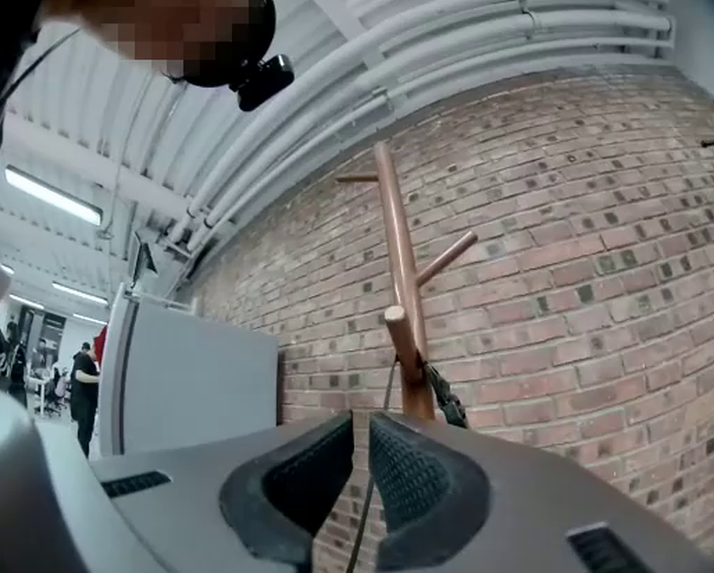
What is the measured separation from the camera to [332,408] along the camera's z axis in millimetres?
607

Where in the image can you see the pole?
(397,270)

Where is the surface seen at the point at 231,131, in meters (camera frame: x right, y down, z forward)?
(-0.923, -1.175, 1.244)

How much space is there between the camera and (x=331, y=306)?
0.756 meters

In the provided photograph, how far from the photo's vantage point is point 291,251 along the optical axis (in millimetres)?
1046

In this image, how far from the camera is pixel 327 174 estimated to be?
1.144 metres

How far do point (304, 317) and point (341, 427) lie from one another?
752mm

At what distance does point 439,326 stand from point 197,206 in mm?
1782

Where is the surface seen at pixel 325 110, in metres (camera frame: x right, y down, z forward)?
(-0.152, -0.894, 0.898)

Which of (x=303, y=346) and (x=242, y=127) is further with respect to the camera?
(x=242, y=127)

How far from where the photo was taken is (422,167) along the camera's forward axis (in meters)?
0.758

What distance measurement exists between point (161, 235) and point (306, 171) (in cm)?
206.7

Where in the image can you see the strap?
(441,401)

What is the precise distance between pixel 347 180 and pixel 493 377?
1.722ft

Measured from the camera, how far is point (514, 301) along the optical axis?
17.36 inches

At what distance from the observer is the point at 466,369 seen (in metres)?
0.451

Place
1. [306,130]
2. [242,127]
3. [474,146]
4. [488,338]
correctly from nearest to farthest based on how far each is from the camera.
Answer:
1. [488,338]
2. [474,146]
3. [306,130]
4. [242,127]

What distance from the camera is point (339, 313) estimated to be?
72.2cm

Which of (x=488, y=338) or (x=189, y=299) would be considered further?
(x=189, y=299)
